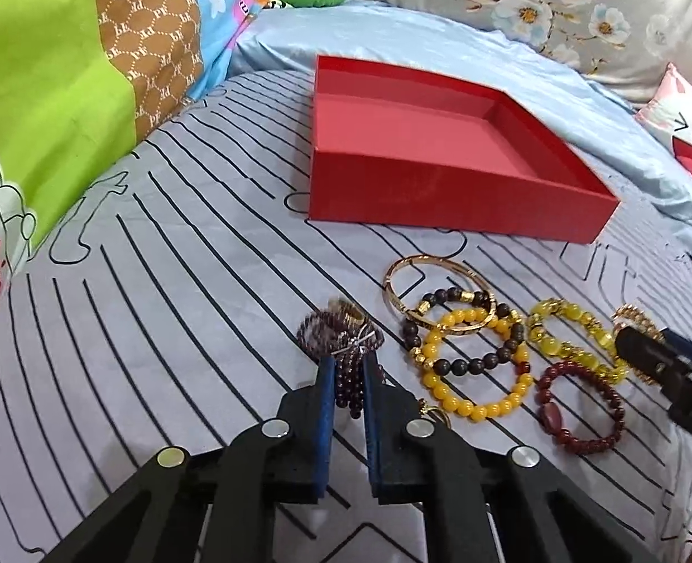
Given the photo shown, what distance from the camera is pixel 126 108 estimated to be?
222 millimetres

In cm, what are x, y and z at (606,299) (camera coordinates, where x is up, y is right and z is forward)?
(-1.5, 19.7, 20.6)

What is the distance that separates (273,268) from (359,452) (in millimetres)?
103

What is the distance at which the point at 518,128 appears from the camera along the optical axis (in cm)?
33.4

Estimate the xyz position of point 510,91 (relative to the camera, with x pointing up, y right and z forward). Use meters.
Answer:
(0.296, 0.259, 0.433)

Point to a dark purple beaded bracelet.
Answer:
(342,335)

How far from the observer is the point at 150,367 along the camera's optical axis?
0.438 ft

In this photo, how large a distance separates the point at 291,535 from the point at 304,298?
0.111m

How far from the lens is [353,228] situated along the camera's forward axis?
0.208 meters

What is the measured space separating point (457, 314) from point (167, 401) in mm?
146

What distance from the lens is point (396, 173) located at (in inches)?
7.18

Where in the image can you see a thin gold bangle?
(426, 278)

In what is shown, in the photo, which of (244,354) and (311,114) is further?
(311,114)

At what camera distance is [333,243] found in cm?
19.8

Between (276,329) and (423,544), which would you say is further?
(276,329)

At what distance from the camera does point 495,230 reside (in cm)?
22.2

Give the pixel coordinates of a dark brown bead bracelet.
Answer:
(459,340)

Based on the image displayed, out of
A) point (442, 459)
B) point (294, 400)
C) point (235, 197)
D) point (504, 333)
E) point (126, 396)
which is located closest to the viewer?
point (442, 459)

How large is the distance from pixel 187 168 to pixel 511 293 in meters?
0.241

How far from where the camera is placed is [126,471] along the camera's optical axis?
10.2 cm

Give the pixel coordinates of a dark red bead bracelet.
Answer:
[582, 402]

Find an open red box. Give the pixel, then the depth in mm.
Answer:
[459,194], 196 mm
